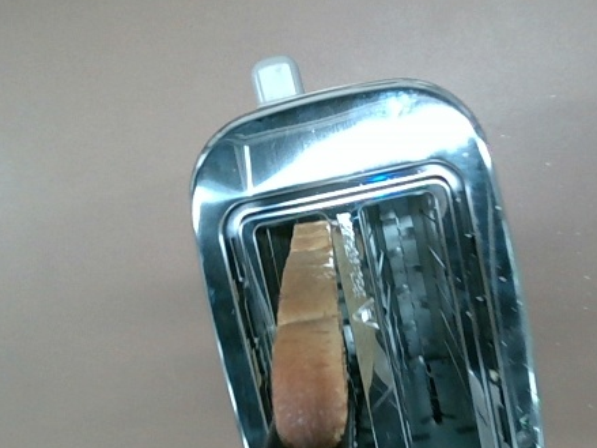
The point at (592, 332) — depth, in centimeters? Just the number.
41.1
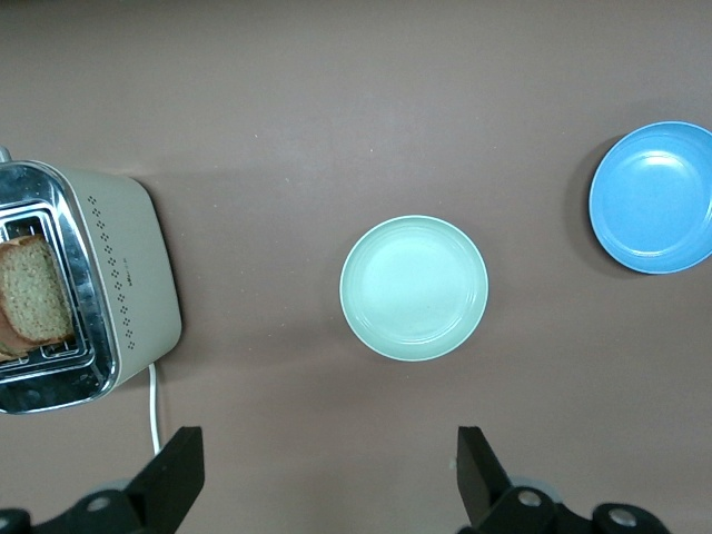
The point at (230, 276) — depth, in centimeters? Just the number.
60.3
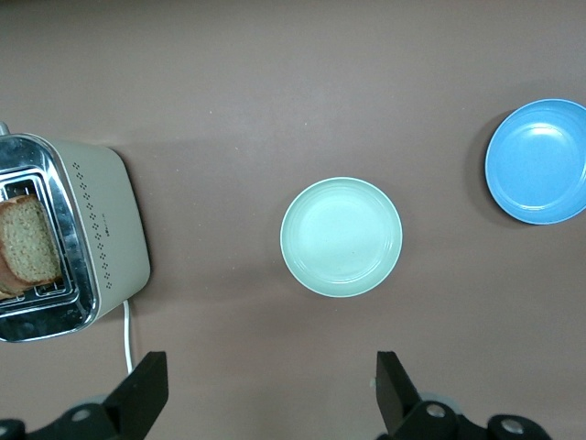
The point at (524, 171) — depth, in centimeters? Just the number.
57.8
